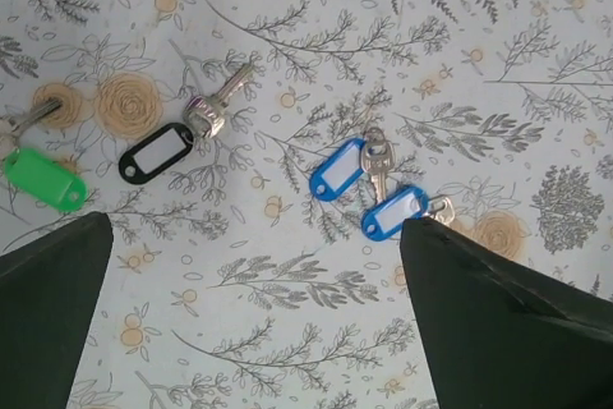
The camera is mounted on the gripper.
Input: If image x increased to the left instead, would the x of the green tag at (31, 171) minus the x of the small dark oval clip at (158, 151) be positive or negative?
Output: Positive
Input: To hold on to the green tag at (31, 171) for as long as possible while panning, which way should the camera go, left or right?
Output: Left
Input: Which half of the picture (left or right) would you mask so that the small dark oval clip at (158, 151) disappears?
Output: Left
